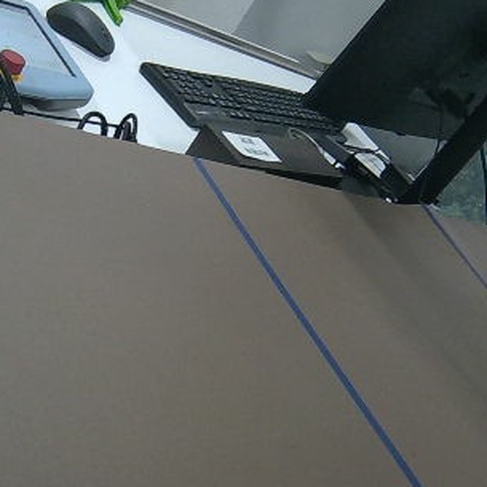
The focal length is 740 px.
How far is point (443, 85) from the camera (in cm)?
102.9
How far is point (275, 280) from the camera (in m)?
0.630
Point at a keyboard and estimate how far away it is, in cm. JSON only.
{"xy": [206, 99], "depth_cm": 112.0}
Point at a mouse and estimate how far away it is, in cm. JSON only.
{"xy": [71, 19], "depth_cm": 105.6}
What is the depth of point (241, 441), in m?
0.456
